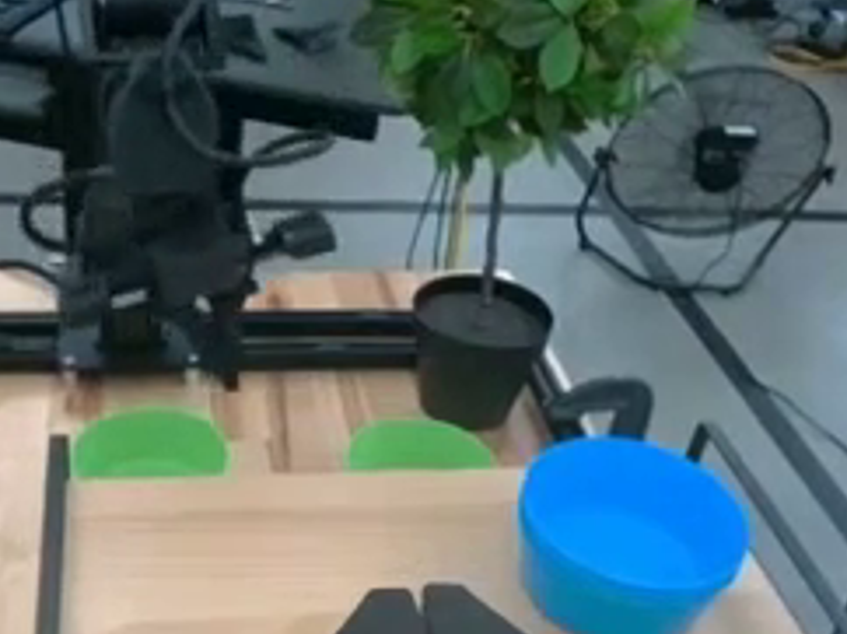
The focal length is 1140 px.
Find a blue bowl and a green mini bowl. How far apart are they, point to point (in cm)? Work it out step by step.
Blue bowl: pixel (628, 516), depth ≈ 63.1 cm
Green mini bowl: pixel (411, 439), depth ≈ 93.4 cm
Difference across the image ≈ 10.4 cm
Depth difference = 93.4 - 63.1 = 30.3 cm
Total distance = √(difference across the image² + depth difference²) = √(10.4² + 30.3²) = 32.0 cm
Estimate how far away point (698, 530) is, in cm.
60.8
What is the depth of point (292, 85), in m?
1.200
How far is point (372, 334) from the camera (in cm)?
105.8
